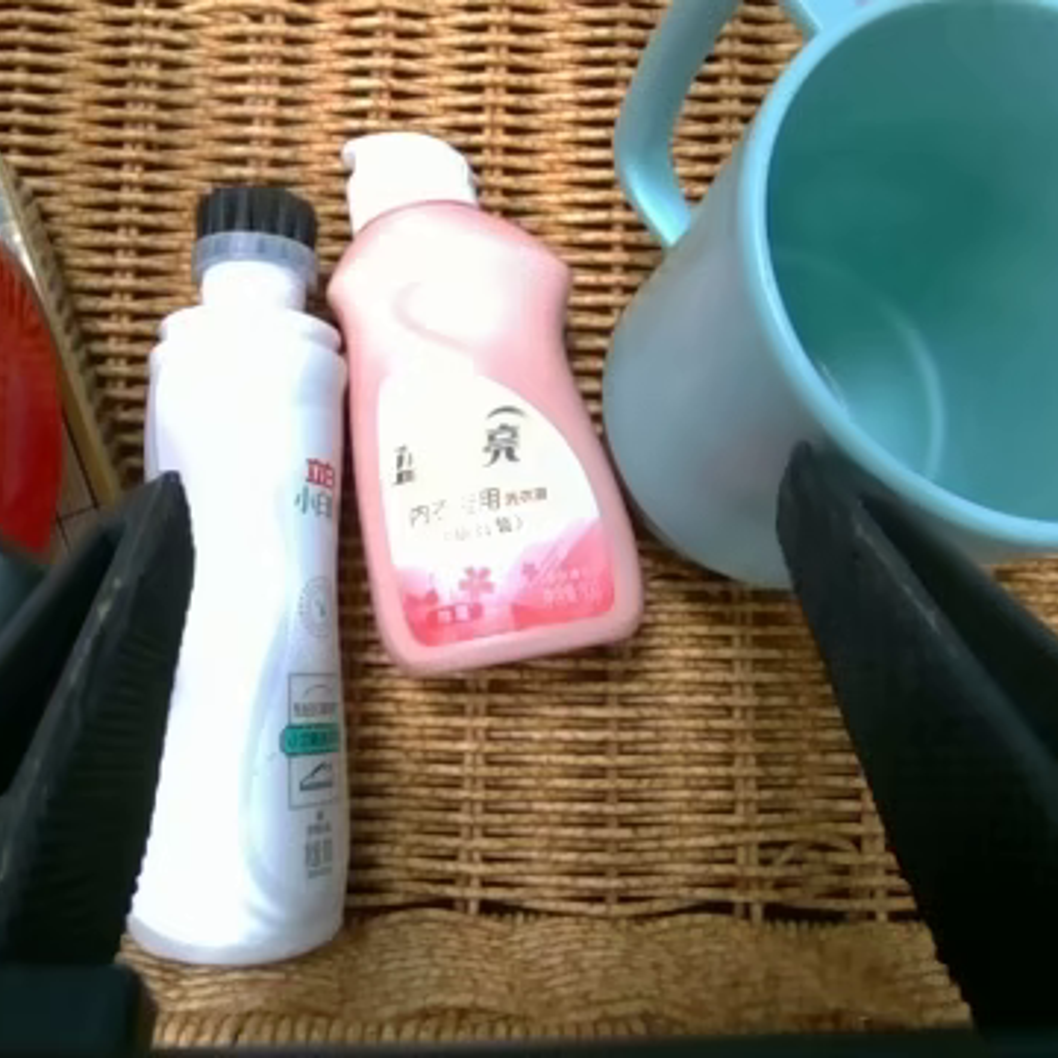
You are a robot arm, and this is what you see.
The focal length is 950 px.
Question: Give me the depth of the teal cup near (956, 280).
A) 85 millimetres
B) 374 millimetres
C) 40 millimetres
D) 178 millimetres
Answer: D

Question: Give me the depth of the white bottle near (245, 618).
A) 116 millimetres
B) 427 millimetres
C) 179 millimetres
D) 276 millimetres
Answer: C

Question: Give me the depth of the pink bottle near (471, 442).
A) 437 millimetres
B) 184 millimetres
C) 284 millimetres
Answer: B

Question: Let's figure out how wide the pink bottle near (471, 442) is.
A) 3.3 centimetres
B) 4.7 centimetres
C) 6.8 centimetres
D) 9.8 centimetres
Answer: B

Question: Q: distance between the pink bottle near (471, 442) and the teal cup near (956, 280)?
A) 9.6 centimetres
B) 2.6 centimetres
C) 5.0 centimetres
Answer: A

